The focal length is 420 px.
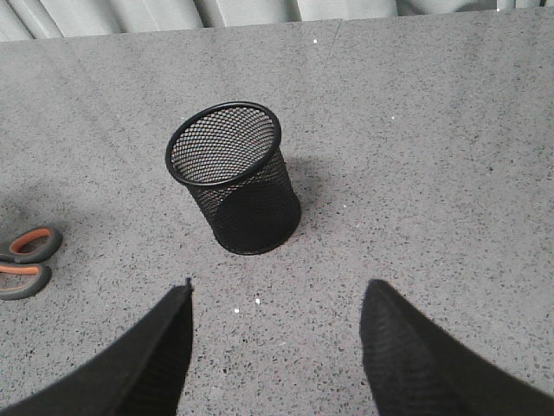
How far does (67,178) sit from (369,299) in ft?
1.52

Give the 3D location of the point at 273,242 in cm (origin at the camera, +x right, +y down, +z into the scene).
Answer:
(-0.5, 3.6, 35.4)

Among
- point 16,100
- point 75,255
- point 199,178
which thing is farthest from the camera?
point 16,100

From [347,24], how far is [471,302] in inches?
15.76

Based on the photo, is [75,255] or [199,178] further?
[75,255]

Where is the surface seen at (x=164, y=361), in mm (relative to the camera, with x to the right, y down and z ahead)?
(-23, 33, 86)

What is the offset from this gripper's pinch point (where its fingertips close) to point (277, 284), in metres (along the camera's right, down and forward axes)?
(-0.003, 0.036, 0.218)

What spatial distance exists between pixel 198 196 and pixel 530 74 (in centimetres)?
34.7

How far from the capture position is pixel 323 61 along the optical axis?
0.52 meters

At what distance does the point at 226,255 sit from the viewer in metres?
0.36

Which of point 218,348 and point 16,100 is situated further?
point 16,100

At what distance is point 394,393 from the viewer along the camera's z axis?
9.0 centimetres

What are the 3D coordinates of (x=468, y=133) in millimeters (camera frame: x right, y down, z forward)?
(172, -59, 390)

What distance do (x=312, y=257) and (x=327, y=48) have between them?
0.30 m

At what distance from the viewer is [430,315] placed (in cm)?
29.3

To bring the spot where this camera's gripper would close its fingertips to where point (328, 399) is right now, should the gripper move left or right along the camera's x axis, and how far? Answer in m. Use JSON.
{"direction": "right", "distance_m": 0.030}

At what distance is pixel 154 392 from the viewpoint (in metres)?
0.08

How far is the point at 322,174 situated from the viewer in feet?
1.31

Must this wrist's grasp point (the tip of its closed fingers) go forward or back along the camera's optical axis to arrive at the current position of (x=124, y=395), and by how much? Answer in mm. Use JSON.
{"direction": "back", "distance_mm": 51}

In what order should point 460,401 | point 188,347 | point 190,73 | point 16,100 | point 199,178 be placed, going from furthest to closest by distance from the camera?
point 16,100 → point 190,73 → point 199,178 → point 188,347 → point 460,401

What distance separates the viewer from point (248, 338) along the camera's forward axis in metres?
0.31

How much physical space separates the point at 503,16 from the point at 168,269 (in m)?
0.46

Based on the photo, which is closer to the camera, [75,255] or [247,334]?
[247,334]

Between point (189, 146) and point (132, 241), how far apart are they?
0.12 metres

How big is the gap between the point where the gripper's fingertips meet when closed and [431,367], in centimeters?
5.1

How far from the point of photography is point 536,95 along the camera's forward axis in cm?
40.0

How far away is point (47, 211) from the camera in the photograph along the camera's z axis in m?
0.46
